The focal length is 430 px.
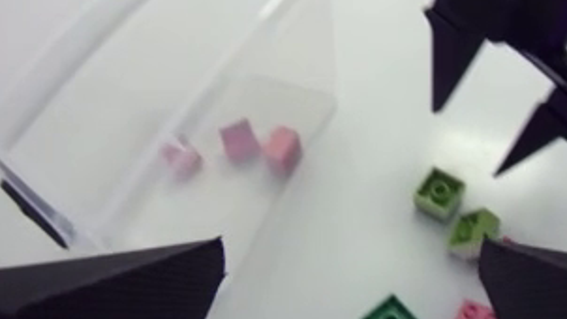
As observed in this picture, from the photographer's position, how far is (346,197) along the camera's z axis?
36.2 cm

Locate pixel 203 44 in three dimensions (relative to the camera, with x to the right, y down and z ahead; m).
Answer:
(-0.086, -0.119, 0.431)

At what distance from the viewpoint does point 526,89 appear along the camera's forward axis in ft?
1.223

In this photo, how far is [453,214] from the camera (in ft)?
1.067

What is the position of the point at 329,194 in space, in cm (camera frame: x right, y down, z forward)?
(4.0, 3.0, 36.8)

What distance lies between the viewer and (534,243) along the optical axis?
11.45 inches

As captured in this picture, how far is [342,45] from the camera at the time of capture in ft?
1.544

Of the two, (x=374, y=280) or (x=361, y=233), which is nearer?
(x=374, y=280)

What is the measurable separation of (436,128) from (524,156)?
5.45 inches

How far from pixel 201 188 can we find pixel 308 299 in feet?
0.416

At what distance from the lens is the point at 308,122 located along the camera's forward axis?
1.232 feet

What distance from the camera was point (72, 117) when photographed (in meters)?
0.329

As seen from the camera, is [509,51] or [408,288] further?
[509,51]

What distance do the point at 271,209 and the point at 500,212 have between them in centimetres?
19.6

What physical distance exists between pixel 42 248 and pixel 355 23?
452 millimetres

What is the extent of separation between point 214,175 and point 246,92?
0.056m

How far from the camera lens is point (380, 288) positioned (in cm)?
31.0

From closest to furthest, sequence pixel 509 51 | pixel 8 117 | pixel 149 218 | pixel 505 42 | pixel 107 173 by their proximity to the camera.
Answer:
pixel 505 42, pixel 149 218, pixel 8 117, pixel 107 173, pixel 509 51

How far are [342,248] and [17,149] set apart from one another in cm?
27.4

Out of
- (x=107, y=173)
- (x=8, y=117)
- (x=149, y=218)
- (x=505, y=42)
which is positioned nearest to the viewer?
(x=505, y=42)

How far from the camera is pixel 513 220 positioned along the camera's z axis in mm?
307

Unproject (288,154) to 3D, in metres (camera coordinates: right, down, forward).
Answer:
(0.004, -0.004, 0.364)

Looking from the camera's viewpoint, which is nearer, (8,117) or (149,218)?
(149,218)
